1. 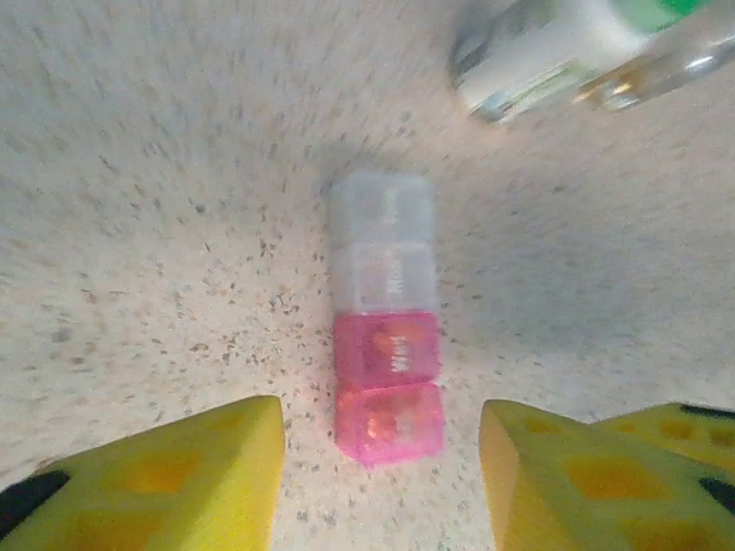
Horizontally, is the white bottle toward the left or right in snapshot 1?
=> Right.
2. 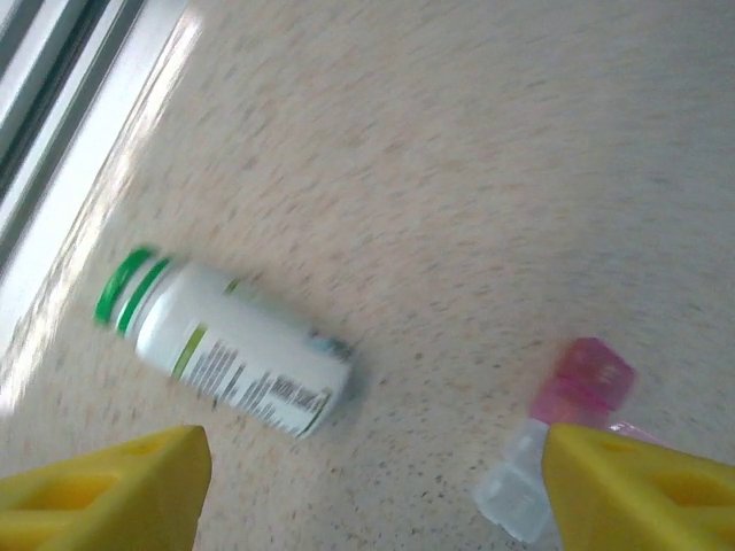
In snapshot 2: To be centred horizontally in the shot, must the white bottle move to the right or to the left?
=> Right.
